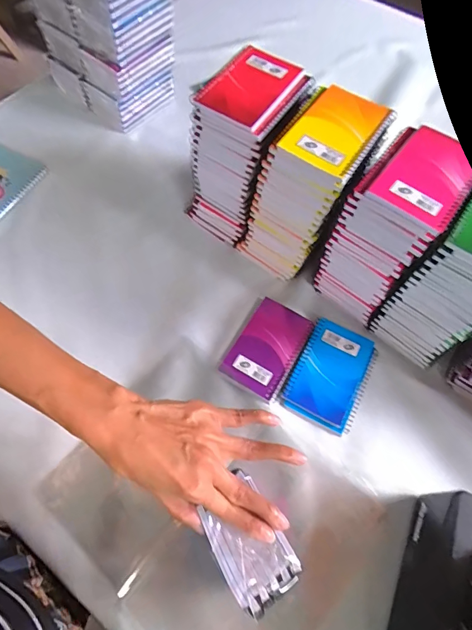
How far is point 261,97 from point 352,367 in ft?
1.17

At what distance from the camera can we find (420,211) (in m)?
0.39

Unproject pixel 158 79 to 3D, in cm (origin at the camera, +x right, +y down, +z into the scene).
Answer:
(-14.5, -44.0, 73.3)

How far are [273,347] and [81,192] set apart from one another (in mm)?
417

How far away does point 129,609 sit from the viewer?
0.41m

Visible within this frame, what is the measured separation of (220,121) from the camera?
0.45m

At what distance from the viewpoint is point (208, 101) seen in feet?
1.47

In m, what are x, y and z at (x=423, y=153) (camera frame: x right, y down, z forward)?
(0.202, -0.174, 0.424)

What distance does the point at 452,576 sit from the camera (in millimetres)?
377

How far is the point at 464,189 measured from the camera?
40.5cm

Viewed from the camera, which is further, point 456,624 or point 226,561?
point 456,624

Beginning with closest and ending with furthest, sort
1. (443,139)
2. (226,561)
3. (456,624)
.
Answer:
(226,561) → (456,624) → (443,139)

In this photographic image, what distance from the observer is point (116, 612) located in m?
0.40

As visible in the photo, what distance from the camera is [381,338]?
1.803 ft

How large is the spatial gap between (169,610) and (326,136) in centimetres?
53.4

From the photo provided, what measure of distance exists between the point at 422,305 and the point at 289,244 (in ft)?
0.60

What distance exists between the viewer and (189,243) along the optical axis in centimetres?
62.7

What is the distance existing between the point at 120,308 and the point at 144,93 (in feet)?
1.39

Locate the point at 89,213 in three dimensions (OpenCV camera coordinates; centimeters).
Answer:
(-24.1, -16.8, 64.8)

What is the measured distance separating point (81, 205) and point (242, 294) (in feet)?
1.04

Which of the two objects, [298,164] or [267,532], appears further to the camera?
[298,164]

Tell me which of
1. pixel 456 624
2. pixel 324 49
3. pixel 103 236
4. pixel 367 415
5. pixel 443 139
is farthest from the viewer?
pixel 324 49

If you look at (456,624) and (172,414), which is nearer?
(172,414)
